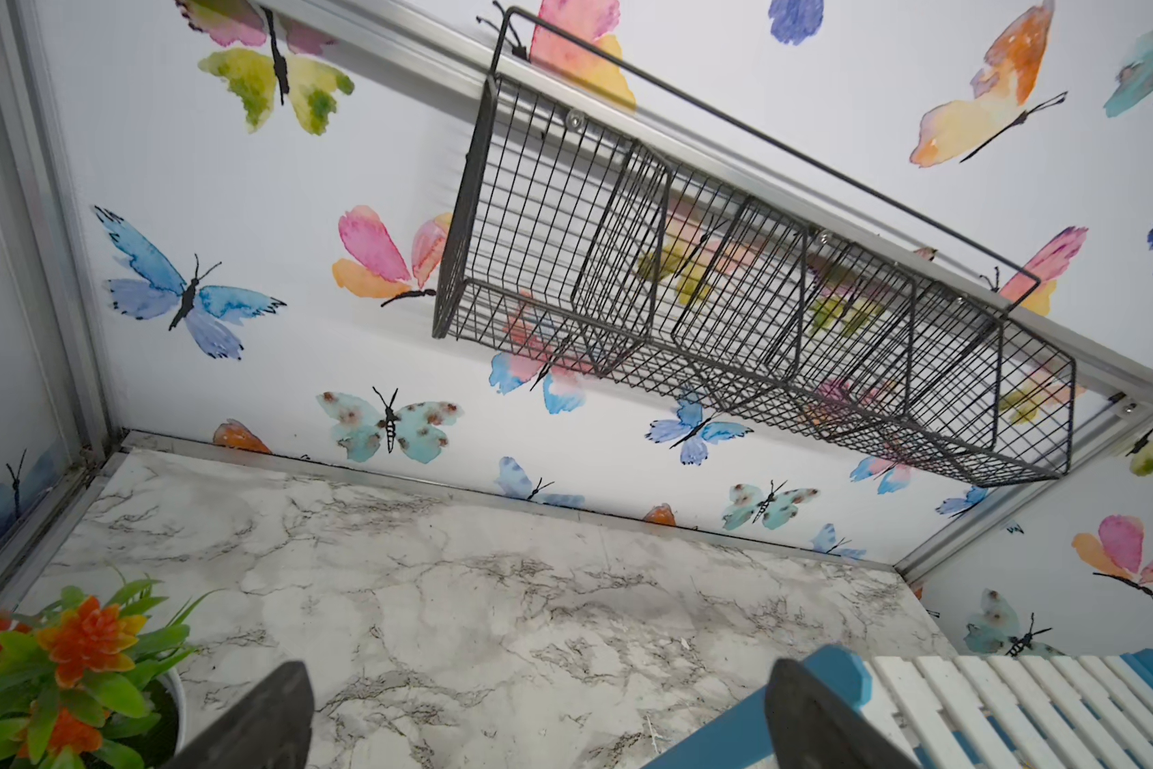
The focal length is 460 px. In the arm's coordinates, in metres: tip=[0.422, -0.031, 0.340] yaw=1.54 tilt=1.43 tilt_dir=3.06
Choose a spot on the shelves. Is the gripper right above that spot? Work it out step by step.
Shelves: pixel (1004, 709)
Spot straight below the gripper: below the image
Gap right in the image ≈ 0.261 m
Gap up in the image ≈ 0.054 m
Image right, in the arm's axes = (cos(yaw), sin(yaw)) = (cos(1.54), sin(1.54)) = (0.031, 1.000)
Image up, in the arm's axes = (-sin(yaw), cos(yaw)) = (-1.000, 0.031)
Move = gap right × image right + gap up × image up = 0.261 × (0.031, 1.000) + 0.054 × (-1.000, 0.031) = (-0.046, 0.263) m
Target = tip + move = (0.422, -0.031) + (-0.046, 0.263) = (0.376, 0.232) m
Distance to move = √((-0.046)² + 0.263²) = 0.267 m
Lined up (within 0.02 m)? 0.267 ≥ 0.02, so no
